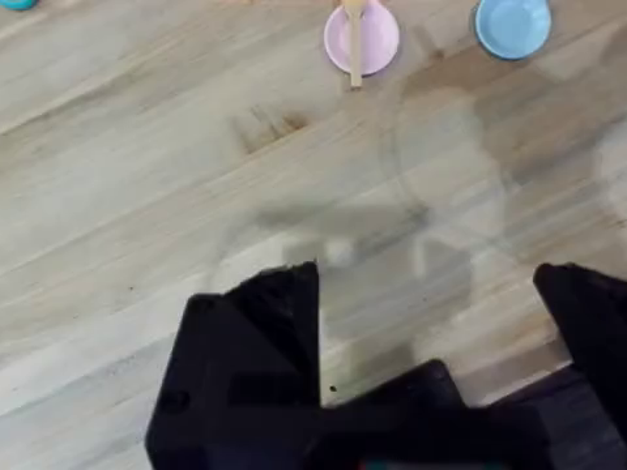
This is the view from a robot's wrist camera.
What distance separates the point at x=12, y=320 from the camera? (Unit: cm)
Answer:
about 51.5 centimeters
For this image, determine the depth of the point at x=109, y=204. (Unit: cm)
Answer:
about 51.6 centimeters
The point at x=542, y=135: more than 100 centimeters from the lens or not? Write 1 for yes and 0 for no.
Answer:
0
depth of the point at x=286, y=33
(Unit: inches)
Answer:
about 20.2 inches
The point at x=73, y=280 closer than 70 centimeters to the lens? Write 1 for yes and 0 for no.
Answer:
1
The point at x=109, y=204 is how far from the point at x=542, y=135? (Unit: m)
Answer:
about 0.474 meters
